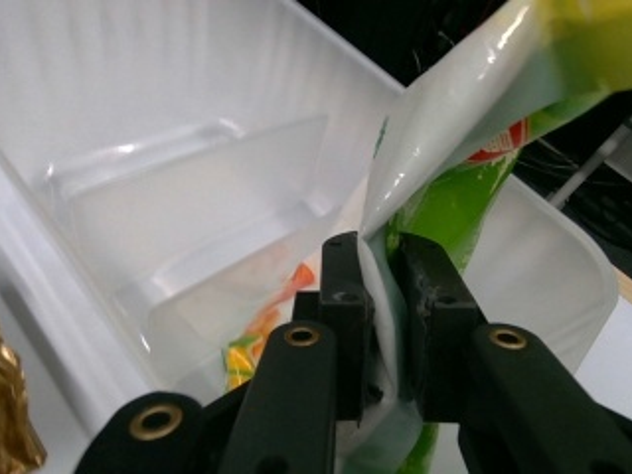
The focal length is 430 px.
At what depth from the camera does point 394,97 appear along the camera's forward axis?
0.641 ft

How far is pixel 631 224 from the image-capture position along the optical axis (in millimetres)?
1602

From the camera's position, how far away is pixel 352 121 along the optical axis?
0.216 m

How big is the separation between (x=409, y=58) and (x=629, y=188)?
40.06 inches

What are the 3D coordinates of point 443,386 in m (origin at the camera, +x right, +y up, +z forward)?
(0.022, -0.026, 0.074)

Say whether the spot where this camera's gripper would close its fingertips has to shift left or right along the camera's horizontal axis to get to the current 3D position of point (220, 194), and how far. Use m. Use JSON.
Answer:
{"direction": "left", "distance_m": 0.059}

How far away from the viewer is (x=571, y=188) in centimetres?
140.6

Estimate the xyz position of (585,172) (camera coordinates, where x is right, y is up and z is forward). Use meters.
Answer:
(0.884, 0.210, 1.359)

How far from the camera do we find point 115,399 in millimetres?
168

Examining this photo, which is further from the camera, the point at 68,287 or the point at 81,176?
the point at 81,176

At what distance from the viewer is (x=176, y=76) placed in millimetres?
241

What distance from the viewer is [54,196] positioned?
21.7 cm

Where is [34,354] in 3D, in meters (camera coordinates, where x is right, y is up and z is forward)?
(-0.110, -0.046, 0.172)

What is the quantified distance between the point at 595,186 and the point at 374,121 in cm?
175.3

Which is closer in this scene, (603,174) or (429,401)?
(429,401)

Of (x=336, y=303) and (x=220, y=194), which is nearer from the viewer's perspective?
(x=336, y=303)

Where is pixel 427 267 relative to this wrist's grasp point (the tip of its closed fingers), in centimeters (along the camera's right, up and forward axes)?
(0.9, 0.0, -2.6)

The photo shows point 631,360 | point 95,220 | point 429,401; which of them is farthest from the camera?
point 631,360

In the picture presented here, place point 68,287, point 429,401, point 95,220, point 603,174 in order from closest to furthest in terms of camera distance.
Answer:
point 429,401, point 95,220, point 68,287, point 603,174

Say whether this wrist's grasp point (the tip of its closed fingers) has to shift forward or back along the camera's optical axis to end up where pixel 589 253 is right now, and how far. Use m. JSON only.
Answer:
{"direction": "forward", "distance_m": 0.044}

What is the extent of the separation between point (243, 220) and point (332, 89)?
0.083 meters

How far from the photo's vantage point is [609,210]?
1622 mm

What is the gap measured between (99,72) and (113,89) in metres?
0.012

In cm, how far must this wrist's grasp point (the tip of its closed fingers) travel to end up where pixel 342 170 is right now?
13.1

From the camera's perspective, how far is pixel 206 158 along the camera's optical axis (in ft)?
0.589

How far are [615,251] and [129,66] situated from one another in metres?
1.711

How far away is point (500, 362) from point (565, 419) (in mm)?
12
